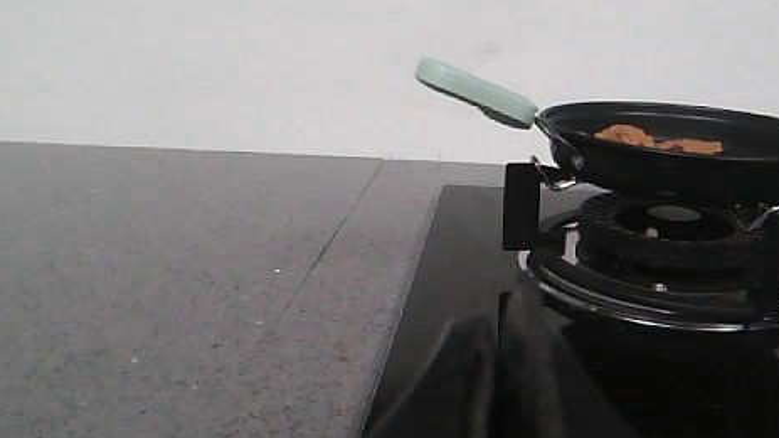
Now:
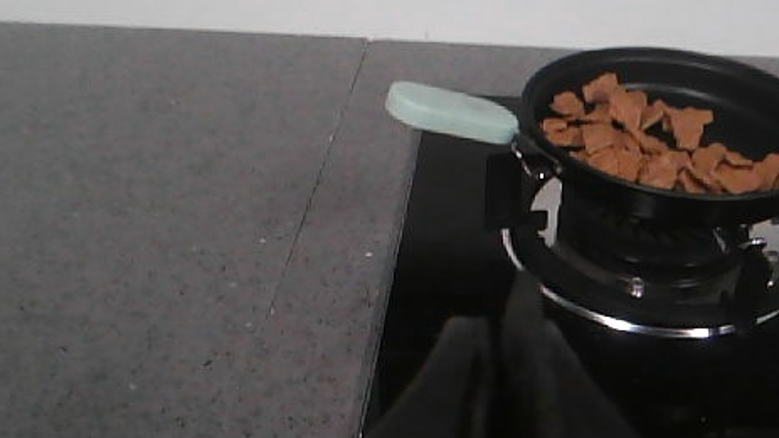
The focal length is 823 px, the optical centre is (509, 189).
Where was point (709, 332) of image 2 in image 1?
[736, 327]
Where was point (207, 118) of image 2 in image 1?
[227, 199]
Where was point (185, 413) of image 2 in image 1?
[189, 378]
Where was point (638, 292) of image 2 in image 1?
[661, 289]
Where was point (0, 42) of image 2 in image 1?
[32, 154]
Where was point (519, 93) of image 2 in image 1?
hidden
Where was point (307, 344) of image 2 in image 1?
[319, 335]
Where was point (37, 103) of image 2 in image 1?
[63, 188]
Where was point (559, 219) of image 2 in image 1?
[577, 243]
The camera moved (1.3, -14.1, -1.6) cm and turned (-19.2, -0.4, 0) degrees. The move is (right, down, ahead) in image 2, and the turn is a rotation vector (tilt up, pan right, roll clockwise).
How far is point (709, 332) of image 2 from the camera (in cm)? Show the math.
In image 1: (736, 327)
Lens distortion: small
Corrected for the turn = (736, 327) rotated by (19.2, 0.4, 0) degrees = (742, 49)
Parallax in y = 49 - 332 = -283 px
Pixels from centre = 49 - 189 = -140 px
Depth = (focal length * move down - pixels from centre * move ahead) / parallax = (823 * (-14.1) - (-140) * (-1.6)) / (-283) = (-11604.3 - 224) / (-283) = -11828.3 / (-283) = 41.8 cm
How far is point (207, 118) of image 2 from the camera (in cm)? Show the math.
In image 1: (227, 199)
Lens distortion: small
Corrected for the turn = (227, 199) rotated by (19.2, 0.4, 0) degrees = (218, -86)
Parallax in y = -86 - 118 = -204 px
Pixels from centre = -86 - 189 = -275 px
Depth = (focal length * move down - pixels from centre * move ahead) / parallax = (823 * (-14.1) - (-275) * (-1.6)) / (-204) = (-11604.3 - 440) / (-204) = -12044.3 / (-204) = 59.0 cm
